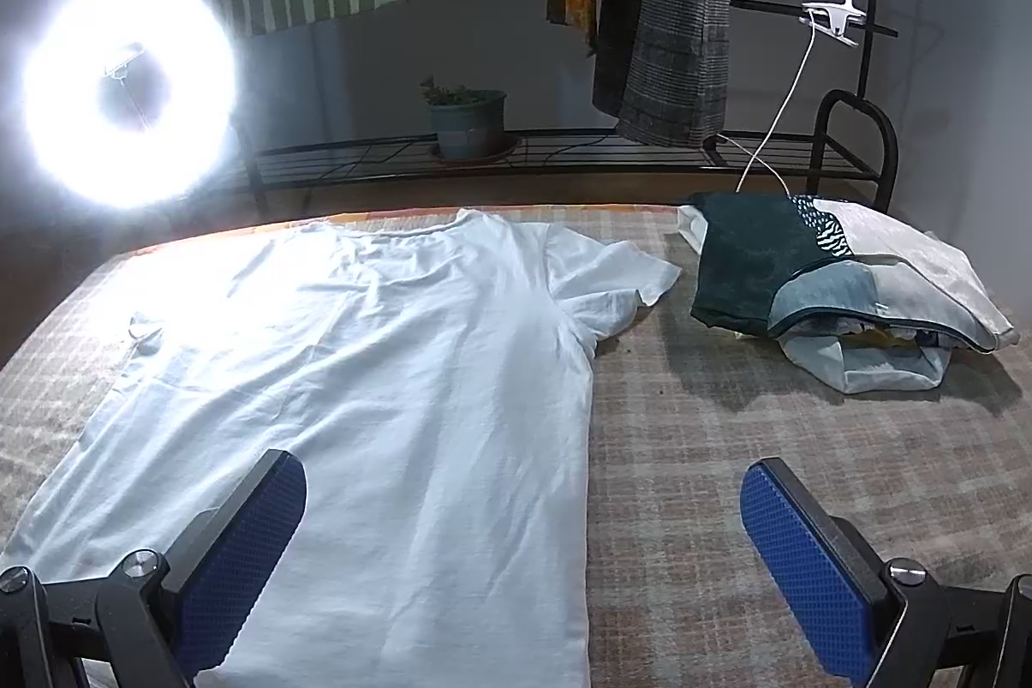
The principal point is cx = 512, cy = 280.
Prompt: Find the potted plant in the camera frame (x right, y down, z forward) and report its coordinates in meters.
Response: (-0.091, -0.340, 0.942)

